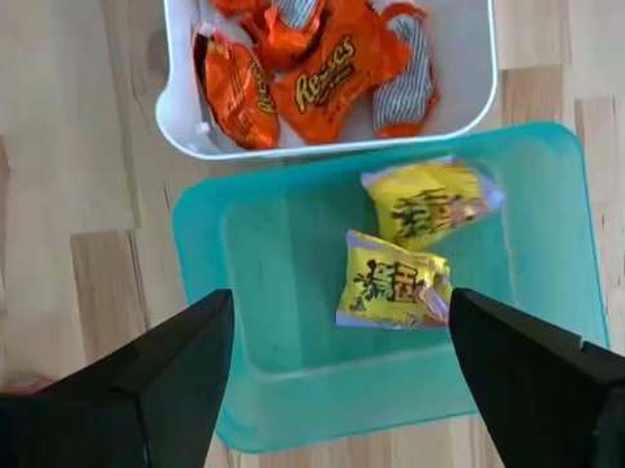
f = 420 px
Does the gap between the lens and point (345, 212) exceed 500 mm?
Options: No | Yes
No
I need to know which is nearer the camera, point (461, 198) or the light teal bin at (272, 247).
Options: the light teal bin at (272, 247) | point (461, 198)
point (461, 198)
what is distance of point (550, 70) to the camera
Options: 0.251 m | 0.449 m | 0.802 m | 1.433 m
0.251 m
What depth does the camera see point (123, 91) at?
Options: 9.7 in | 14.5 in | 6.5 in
9.7 in
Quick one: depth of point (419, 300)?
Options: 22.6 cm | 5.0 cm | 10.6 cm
22.6 cm
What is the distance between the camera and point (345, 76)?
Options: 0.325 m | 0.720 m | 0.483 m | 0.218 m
0.218 m
